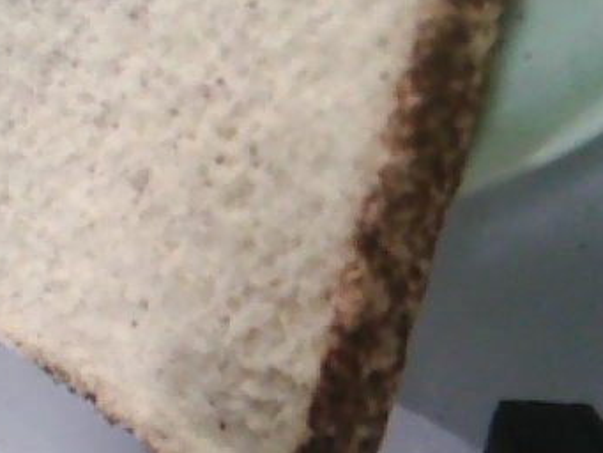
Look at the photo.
Seen from the camera, pixel [510, 239] lies at a depth of 13.8 centimeters.
The depth of pixel [133, 6] is 13.2 centimeters.
As the crow flies, pixel [117, 280] to pixel [423, 409] is 5.8 centimeters.
The additional distance from the camera to pixel [423, 409], beyond pixel [301, 232], is 3.8 centimeters.
The z-distance from the camera to pixel [117, 280] is 13.7 centimeters.
